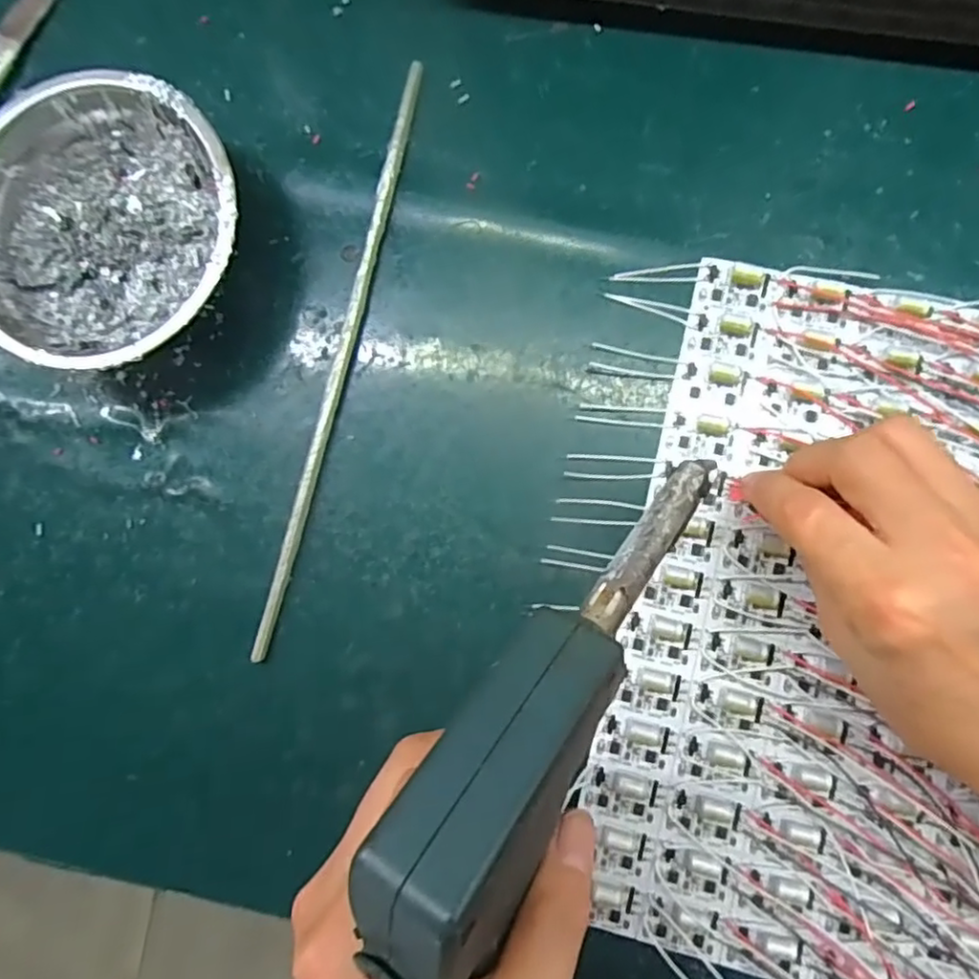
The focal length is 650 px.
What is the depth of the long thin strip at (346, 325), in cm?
29.4
